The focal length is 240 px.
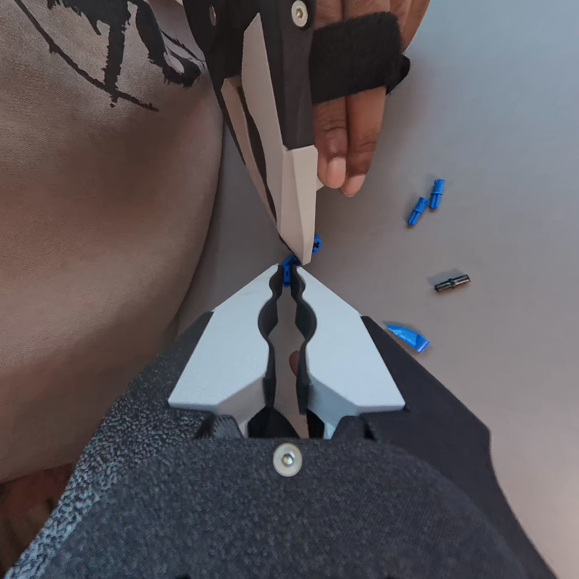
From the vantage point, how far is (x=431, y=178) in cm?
14.3

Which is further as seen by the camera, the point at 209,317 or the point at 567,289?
the point at 567,289

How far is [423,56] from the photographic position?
0.148m

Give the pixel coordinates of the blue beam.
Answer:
(316, 243)

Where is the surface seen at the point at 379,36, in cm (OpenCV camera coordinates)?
(3.2, -9.1, 8.7)

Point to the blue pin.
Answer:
[286,275]

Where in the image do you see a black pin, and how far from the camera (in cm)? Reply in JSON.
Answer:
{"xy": [452, 283], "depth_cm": 13.0}

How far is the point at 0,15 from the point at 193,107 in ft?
0.326

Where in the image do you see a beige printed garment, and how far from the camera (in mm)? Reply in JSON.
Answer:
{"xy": [94, 219], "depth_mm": 150}

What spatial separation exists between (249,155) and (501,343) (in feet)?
0.544

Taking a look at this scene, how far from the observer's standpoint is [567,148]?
0.117 meters

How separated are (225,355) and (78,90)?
0.559 feet

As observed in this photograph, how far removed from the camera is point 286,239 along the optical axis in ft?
0.443

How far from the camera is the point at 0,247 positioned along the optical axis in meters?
0.121

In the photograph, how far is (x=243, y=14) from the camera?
8.6 centimetres

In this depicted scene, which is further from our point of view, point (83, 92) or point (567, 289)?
point (83, 92)

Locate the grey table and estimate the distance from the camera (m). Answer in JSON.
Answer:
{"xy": [501, 125], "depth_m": 0.129}

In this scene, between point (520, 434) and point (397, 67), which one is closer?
point (397, 67)

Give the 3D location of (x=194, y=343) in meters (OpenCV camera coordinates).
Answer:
(-0.032, 0.018, 0.081)

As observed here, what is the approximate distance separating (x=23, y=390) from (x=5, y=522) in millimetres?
3204

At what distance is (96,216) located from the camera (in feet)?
0.493

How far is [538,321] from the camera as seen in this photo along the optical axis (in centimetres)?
11.8

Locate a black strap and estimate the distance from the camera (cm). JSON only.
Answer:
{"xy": [354, 56], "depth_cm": 8.9}
